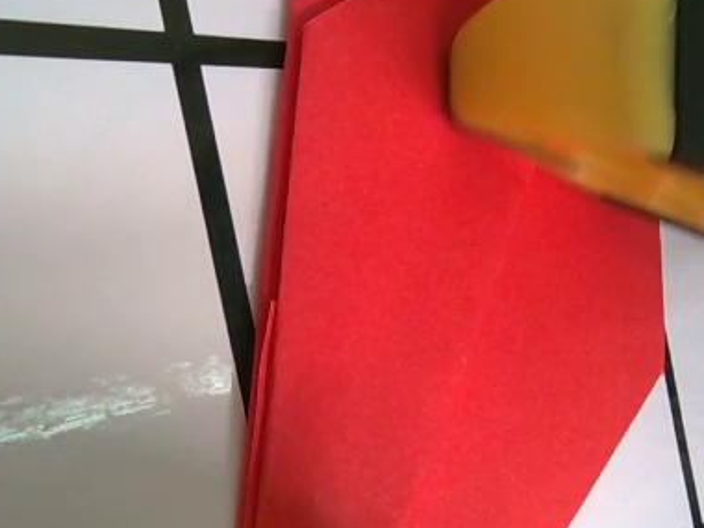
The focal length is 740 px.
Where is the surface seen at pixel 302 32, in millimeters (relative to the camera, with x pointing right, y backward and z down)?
(-7, -105, -32)

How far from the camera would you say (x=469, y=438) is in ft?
0.370

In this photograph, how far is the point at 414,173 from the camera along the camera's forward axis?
0.114m

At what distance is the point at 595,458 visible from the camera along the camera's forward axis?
0.435 feet

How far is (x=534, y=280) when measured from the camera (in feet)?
0.424

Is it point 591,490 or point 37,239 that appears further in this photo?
point 591,490

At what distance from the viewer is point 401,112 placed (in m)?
0.114

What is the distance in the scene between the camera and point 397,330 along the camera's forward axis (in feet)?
0.351

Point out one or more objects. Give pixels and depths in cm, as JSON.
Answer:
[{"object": "red layers", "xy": [458, 293], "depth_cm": 11.6}]

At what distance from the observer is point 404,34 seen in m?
0.117

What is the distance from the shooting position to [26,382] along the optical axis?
0.249 feet

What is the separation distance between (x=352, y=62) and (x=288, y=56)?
0.011 meters

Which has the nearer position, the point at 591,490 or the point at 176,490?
the point at 176,490

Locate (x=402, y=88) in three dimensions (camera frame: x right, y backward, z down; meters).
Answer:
(0.008, -0.115, -0.027)

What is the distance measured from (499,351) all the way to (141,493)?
0.063 m

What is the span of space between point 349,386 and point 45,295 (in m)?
0.041

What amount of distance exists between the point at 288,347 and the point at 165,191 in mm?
25
